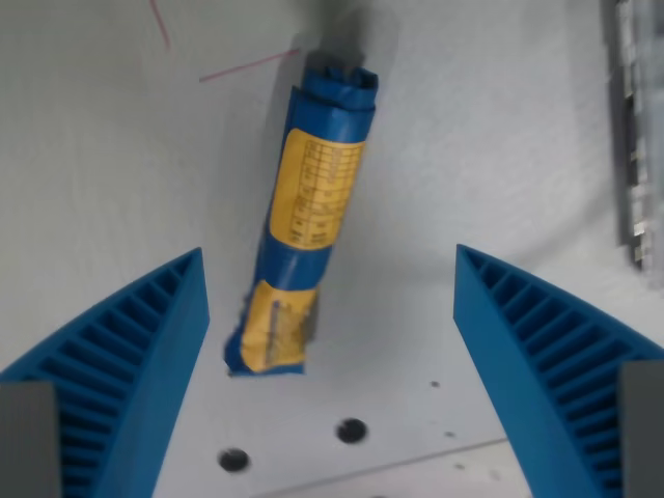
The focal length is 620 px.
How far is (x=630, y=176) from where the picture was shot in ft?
0.947

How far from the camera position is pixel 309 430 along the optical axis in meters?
0.358

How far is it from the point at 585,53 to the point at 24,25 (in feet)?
0.767

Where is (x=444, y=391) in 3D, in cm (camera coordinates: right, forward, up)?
(6.0, 34.8, -7.5)

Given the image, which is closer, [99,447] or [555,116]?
[99,447]

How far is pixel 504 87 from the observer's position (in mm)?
275

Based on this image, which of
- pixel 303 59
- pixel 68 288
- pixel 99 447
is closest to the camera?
pixel 99 447

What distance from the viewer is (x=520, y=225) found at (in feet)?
0.998

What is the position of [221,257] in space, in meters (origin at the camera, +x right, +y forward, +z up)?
(-0.056, 0.307, -0.001)

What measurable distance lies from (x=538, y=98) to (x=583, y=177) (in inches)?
1.79

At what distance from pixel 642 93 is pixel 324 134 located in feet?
0.445

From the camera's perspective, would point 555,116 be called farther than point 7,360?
No

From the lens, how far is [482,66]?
0.270m

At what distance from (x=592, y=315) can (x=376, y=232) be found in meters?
0.197

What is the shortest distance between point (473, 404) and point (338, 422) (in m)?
0.076

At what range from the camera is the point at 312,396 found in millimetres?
347

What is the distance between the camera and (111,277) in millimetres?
310

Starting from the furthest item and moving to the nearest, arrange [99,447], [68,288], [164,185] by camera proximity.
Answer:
1. [68,288]
2. [164,185]
3. [99,447]

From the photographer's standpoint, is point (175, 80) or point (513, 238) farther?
point (513, 238)

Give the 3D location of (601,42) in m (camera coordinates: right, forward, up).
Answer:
(0.112, 0.267, 0.090)

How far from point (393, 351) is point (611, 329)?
0.233 metres

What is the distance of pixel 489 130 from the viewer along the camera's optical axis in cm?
28.3

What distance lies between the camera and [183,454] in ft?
1.188
